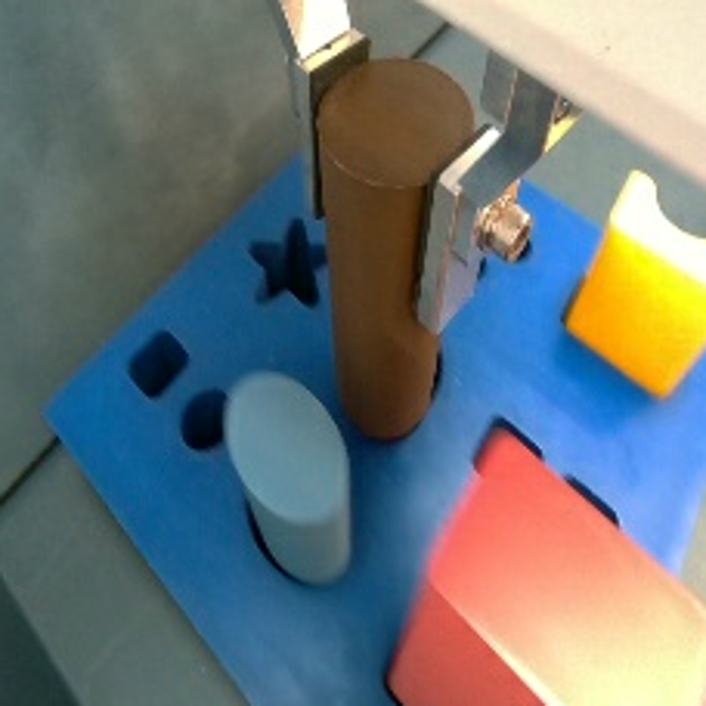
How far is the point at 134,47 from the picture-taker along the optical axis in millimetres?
265

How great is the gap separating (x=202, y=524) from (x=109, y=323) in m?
0.12

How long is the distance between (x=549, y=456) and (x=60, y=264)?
245 millimetres

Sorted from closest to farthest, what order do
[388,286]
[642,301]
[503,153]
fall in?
[503,153] < [388,286] < [642,301]

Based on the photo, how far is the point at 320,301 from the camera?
230 millimetres

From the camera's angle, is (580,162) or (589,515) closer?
(589,515)

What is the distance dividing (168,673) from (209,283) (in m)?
0.13

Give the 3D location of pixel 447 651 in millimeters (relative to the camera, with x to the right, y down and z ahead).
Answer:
(18, 42, 92)

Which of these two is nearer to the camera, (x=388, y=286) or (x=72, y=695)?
(x=388, y=286)

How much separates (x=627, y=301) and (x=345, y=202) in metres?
0.14

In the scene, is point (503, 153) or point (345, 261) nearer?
point (503, 153)

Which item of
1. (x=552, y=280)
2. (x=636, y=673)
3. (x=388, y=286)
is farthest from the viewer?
(x=552, y=280)

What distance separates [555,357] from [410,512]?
8.7 centimetres

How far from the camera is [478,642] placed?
0.08 meters

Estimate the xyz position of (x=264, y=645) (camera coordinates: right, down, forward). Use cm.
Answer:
(-3.0, 7.6, 16.8)

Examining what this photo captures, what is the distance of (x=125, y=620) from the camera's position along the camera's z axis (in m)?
0.21

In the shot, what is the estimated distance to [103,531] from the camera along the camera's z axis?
232 millimetres

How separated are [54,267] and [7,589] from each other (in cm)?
11.6

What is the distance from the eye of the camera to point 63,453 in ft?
0.82

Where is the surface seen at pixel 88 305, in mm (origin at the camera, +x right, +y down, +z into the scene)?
(-140, -19, 255)

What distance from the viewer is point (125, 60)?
262mm

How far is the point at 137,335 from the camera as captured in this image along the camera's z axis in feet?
0.73

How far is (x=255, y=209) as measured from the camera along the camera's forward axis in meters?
0.26
